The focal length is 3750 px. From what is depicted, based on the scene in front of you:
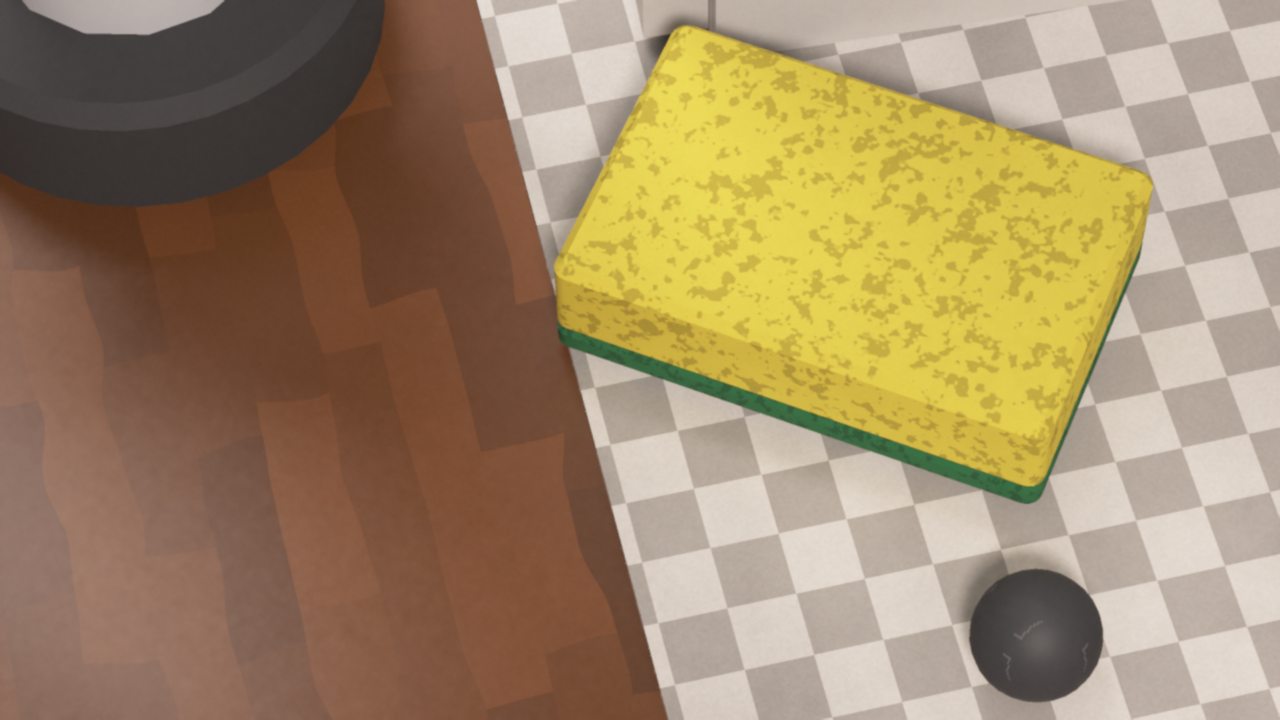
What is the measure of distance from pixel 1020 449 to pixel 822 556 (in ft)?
0.147

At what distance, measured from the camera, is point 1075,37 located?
0.801m

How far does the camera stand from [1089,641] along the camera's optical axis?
2.302 ft

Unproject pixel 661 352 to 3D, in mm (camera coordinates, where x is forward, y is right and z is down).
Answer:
(747, 4, -2)

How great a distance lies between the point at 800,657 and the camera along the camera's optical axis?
28.47 inches

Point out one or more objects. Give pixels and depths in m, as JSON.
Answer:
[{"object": "sponge", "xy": [853, 261], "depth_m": 0.738}]

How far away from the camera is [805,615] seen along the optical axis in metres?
0.728

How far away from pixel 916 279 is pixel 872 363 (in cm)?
2.1

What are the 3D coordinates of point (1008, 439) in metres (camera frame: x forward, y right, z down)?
(0.722, 0.071, 0.015)

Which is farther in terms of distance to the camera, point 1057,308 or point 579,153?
point 579,153

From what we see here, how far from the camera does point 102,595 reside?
0.735m

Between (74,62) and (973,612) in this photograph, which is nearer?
(973,612)

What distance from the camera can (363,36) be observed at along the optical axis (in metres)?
0.785

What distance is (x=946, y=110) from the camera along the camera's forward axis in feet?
2.485

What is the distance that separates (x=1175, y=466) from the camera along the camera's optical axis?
745 millimetres

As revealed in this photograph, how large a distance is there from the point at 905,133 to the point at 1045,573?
0.101 meters

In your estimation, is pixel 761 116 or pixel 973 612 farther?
pixel 761 116

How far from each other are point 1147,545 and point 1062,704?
0.129ft
